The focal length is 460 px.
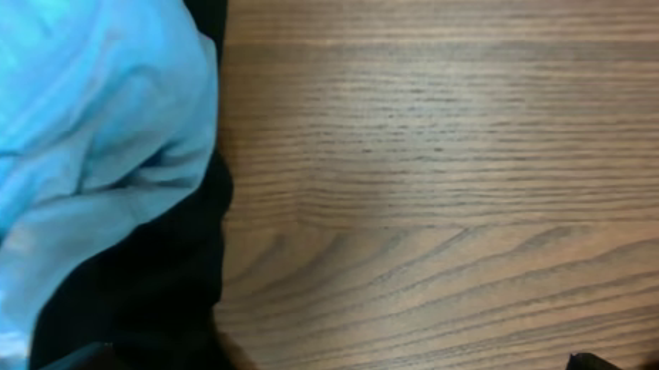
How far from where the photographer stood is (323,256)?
0.767 feet

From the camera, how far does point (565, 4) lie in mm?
217

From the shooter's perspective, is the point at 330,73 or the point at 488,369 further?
the point at 488,369

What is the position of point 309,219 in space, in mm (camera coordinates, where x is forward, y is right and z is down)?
(231, -10, 18)

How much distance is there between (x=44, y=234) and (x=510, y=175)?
0.697 feet

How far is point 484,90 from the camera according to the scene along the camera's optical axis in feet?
0.730

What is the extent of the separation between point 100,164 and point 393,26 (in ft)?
0.467

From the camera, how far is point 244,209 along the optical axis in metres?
0.229

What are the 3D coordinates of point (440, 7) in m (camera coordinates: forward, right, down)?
(0.217, 0.052, -0.082)

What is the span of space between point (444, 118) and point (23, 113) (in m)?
0.188

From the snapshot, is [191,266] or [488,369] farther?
[488,369]

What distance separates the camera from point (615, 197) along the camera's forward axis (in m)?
0.231

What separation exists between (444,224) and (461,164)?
0.102ft

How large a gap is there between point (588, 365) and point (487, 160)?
0.506ft

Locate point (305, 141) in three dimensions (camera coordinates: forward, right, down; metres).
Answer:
(0.225, -0.011, -0.021)

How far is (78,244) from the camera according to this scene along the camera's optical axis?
190 mm

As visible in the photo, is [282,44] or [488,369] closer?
[282,44]

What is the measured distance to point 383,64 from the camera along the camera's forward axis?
22.0 centimetres

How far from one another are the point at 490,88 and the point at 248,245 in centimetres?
14.1

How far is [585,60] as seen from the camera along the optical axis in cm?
22.1

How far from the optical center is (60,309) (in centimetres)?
19.4
